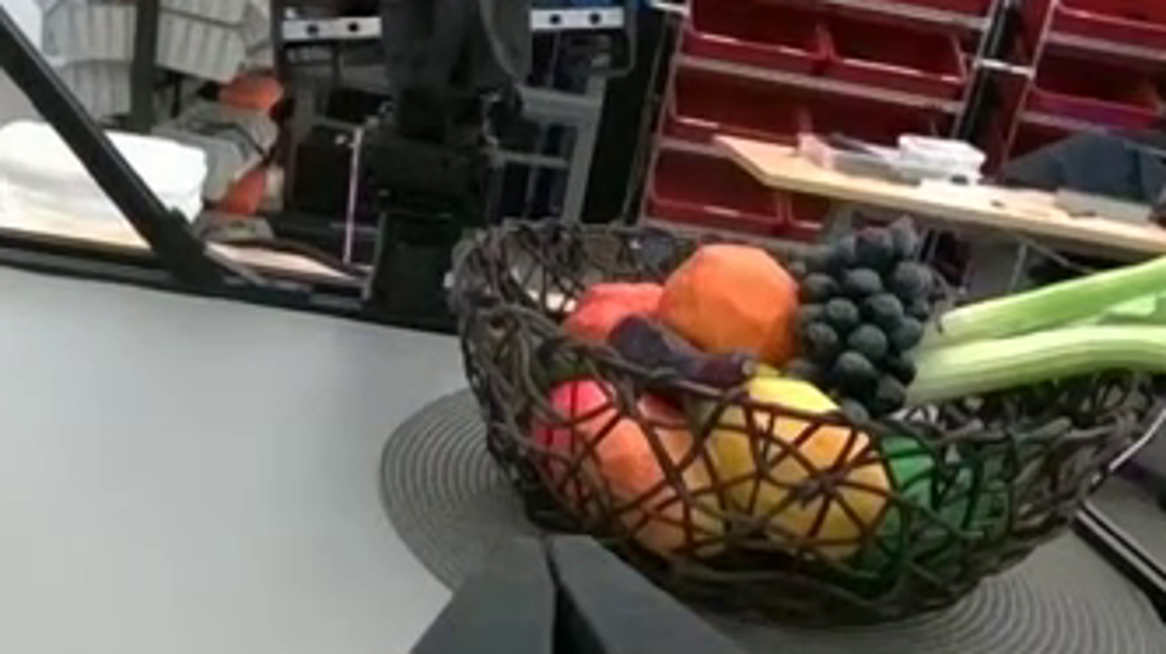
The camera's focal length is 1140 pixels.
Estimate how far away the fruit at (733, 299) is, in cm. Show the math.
Physical span ≈ 6.3 cm
Edges: (668, 285), (798, 314)
Span in pixels = sqrt((798 - 668)^2 + (314 - 285)^2) = 133 px
Distance from the camera = focal length * physical span / span in pixels = 1140 * 6.3 / 133 = 54.0 cm
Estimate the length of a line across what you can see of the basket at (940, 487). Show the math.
Physical span ≈ 24.8 cm
Edges: (462, 350), (1057, 533)
Span in pixels = sqrt((1057 - 462)^2 + (533 - 350)^2) = 623 px
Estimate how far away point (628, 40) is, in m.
0.59
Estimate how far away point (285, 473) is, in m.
0.53
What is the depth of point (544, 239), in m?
0.63
